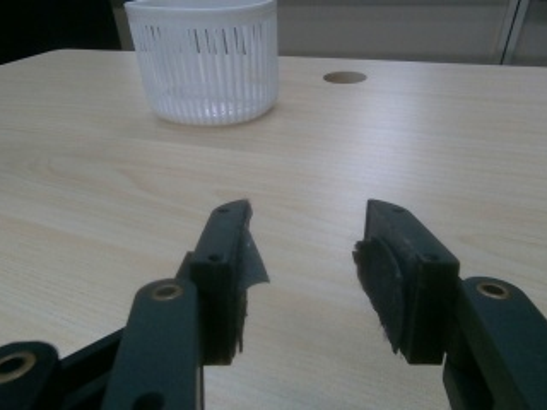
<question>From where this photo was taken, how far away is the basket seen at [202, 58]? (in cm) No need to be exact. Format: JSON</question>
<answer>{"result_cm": 29}</answer>
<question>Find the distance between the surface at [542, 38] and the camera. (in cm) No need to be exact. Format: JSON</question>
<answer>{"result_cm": 130}</answer>
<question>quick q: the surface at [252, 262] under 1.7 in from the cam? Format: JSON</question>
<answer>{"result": false}</answer>
